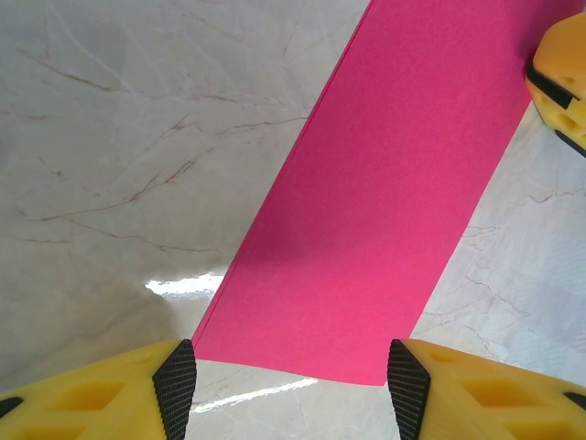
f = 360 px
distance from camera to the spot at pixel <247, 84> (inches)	3
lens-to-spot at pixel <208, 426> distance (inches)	4
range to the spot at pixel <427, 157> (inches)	5
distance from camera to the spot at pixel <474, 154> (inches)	6
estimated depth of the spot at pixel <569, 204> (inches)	8
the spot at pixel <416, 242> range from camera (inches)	6
